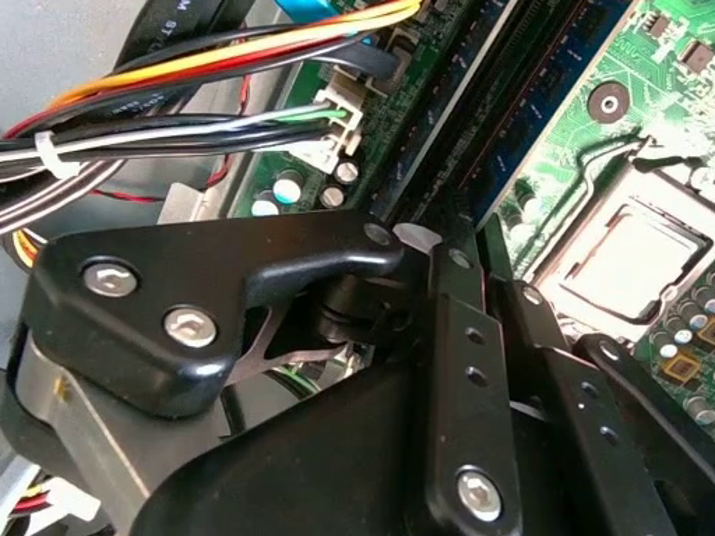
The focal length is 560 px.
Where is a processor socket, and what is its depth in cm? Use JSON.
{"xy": [633, 253], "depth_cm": 17.5}
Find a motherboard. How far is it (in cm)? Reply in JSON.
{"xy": [654, 117], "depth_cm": 15.9}
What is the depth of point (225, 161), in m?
0.169
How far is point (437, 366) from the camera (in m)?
0.086
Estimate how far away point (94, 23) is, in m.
0.158
